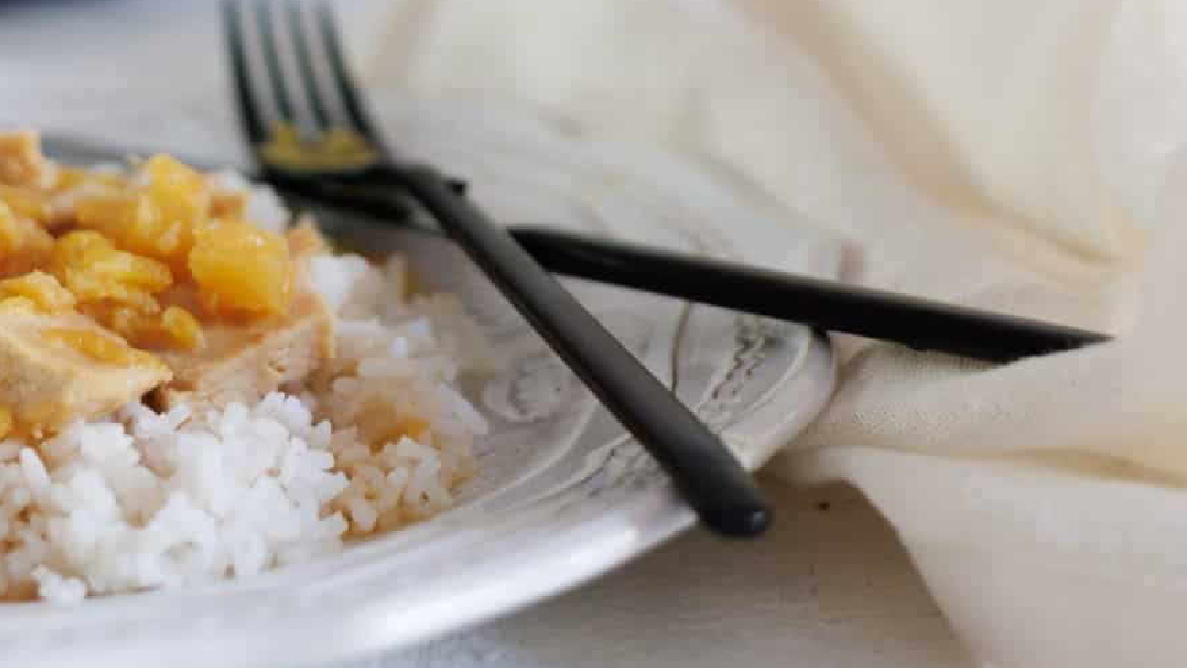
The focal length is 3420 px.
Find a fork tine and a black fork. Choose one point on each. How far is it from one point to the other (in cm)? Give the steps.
Fork tine: pixel (239, 70), depth ~ 69.4 cm
Black fork: pixel (360, 160), depth ~ 64.3 cm
Offset in the image plane ~ 2.8 cm
Depth offset = 69.4 - 64.3 = 5.1 cm
Distance = sqrt(offset in the image plane**2 + depth offset**2) = sqrt(2.8**2 + 5.1**2) = 5.8 cm
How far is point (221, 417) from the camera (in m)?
0.531
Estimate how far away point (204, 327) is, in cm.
55.1
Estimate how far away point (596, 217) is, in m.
0.620
